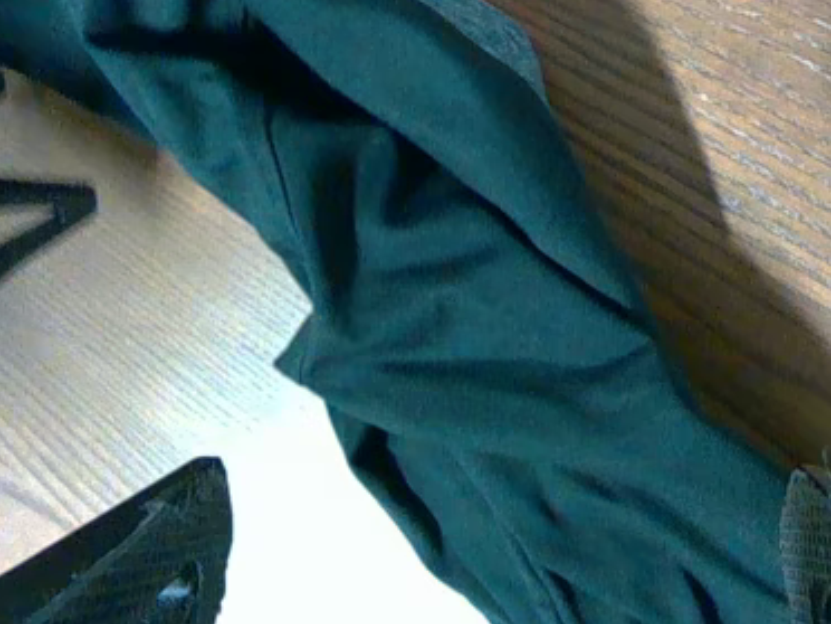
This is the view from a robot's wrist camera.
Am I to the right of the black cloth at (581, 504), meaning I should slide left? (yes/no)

no

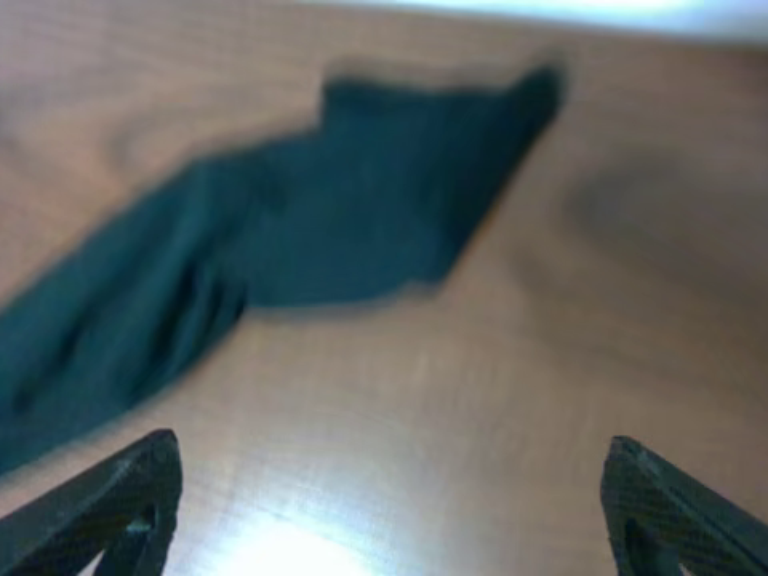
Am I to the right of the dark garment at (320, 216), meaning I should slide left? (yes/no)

yes

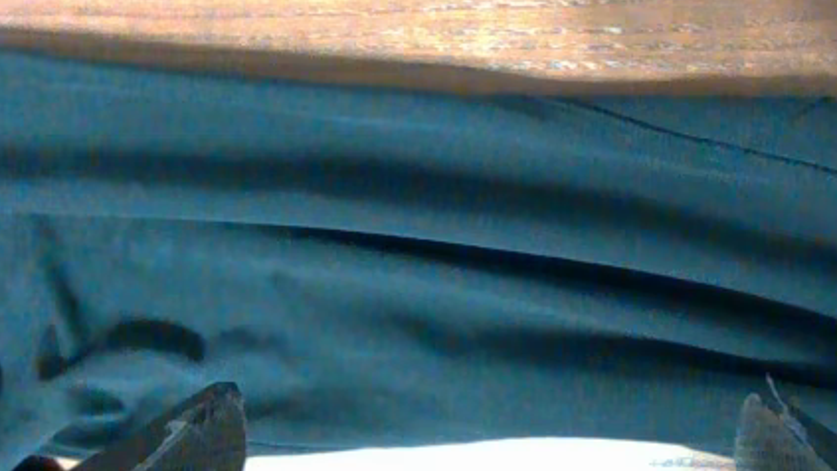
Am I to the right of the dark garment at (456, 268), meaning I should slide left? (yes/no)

yes

